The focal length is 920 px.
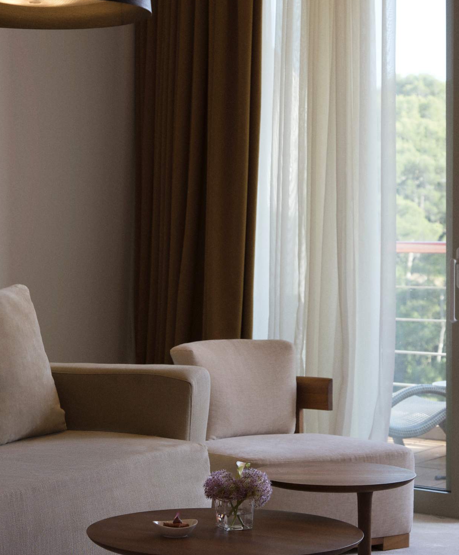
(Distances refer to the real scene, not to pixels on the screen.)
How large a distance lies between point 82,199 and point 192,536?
105 inches

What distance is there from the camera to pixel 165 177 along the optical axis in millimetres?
4646

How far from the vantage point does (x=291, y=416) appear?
385 centimetres

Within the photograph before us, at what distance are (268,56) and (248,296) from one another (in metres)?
1.17

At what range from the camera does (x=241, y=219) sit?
4390 mm

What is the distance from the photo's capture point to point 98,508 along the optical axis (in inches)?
103

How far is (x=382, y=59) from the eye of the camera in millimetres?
4028

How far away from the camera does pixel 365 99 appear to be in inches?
160

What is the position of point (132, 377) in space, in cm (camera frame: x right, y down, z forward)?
(-34, 35, 323)

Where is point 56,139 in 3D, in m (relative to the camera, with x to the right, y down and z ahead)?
(-0.83, -0.67, 4.44)

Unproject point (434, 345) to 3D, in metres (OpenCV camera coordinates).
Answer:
(0.91, 0.30, 4.11)

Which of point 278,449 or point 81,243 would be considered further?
point 81,243

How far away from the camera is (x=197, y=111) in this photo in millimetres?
4528

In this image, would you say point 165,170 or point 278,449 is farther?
point 165,170

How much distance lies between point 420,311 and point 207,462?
57.4 inches

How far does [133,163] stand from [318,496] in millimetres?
2274

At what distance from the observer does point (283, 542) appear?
215 centimetres

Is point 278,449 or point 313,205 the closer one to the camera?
point 278,449

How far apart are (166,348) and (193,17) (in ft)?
5.48

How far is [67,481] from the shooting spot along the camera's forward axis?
8.34 feet

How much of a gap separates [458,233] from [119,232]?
179cm
